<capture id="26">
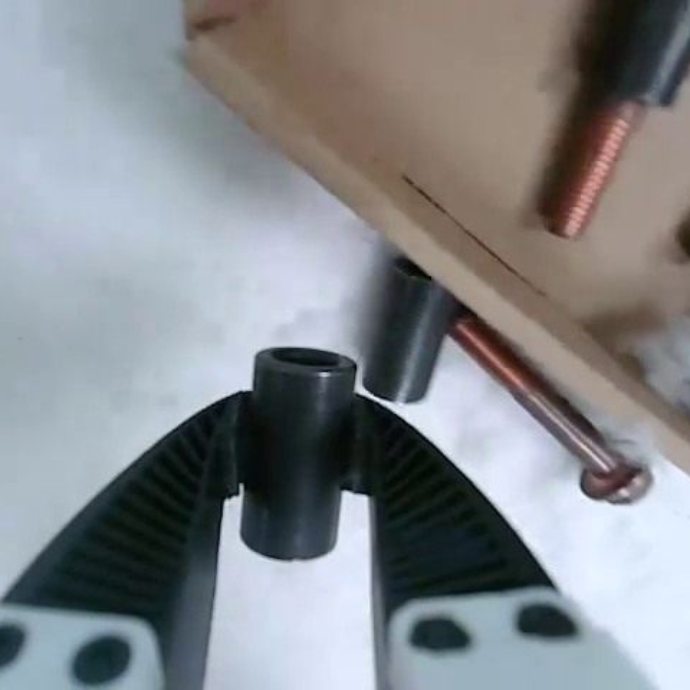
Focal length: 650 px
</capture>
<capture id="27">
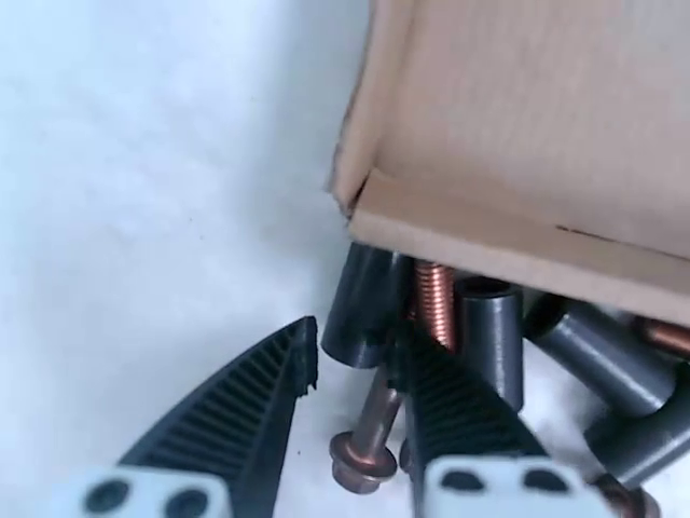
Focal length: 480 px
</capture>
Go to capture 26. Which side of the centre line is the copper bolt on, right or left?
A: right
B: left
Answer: A: right
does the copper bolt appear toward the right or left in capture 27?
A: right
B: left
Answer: A: right
